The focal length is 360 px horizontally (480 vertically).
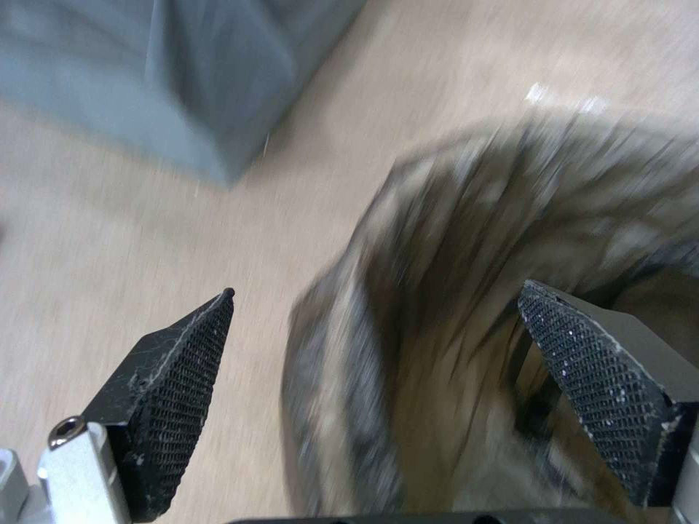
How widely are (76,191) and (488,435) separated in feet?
2.496

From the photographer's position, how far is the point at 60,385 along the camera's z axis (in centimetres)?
47.2

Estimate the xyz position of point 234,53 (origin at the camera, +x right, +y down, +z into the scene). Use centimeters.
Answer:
(-14.7, -20.4, 45.2)

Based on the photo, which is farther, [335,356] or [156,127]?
[156,127]

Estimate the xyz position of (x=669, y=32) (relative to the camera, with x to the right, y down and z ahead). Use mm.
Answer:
(658, -357, 717)

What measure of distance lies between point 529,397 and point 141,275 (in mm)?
555

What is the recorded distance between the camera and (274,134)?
683mm

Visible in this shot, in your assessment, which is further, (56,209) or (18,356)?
(56,209)

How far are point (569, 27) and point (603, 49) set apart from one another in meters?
0.088

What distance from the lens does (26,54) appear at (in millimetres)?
633

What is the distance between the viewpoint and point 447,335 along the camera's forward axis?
32.4 cm

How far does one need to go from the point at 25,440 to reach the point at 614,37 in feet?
3.715

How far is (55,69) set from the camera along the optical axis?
24.43 inches

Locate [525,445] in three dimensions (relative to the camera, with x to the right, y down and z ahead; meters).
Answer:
(0.194, 0.148, 0.385)

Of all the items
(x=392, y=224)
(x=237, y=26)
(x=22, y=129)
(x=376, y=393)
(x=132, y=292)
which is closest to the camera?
(x=376, y=393)

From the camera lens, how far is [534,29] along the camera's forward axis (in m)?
0.771

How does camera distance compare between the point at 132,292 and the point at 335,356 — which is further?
the point at 132,292

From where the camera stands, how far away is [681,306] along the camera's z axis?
0.215 metres

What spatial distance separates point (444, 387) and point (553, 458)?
0.447 ft

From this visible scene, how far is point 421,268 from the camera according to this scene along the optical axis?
23.2 centimetres

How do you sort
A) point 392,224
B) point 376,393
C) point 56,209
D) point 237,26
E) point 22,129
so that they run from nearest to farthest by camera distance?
point 376,393 < point 392,224 < point 237,26 < point 56,209 < point 22,129

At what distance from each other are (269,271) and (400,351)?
12.06 inches

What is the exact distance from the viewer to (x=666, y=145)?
0.191m
